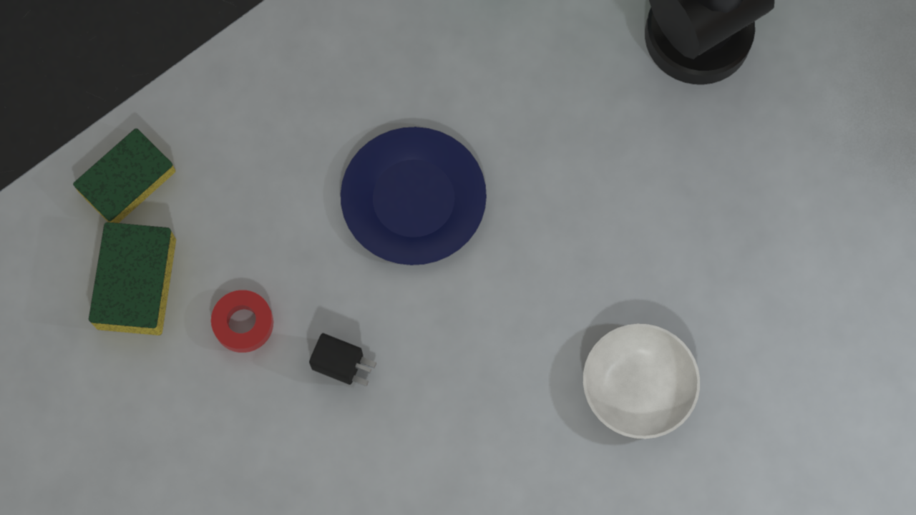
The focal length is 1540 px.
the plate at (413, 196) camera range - 174 centimetres
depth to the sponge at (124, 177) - 172 centimetres
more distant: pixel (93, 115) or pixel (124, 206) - Pixel (93, 115)
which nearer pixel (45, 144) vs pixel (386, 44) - Pixel (386, 44)
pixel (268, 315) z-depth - 169 centimetres
